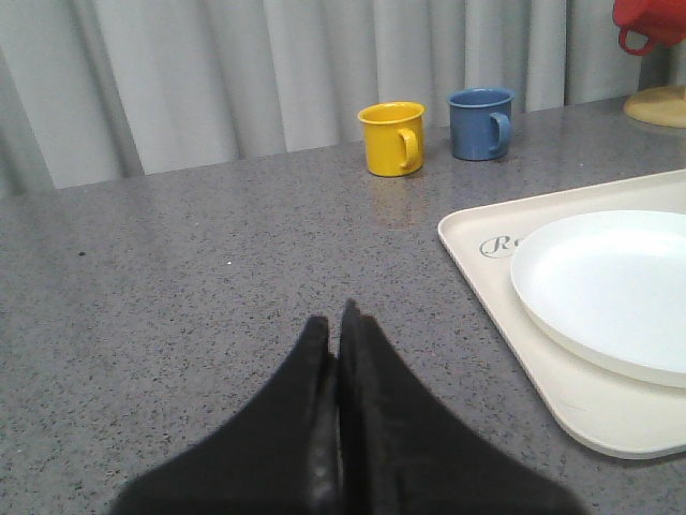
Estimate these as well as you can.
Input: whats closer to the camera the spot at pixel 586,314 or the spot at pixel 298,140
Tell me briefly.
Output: Looks like the spot at pixel 586,314.
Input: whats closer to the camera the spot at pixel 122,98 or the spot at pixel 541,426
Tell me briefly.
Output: Looks like the spot at pixel 541,426.
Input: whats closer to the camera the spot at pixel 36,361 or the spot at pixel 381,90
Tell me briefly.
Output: Looks like the spot at pixel 36,361.
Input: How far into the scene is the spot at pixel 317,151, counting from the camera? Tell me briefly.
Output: Close to 28.6 inches.
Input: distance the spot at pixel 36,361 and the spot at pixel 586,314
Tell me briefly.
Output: Straight line: 15.4 inches.
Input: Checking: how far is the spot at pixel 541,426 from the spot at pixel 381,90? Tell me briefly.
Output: Close to 20.5 inches.
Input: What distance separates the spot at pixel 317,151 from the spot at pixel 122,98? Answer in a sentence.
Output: The distance is about 10.2 inches.
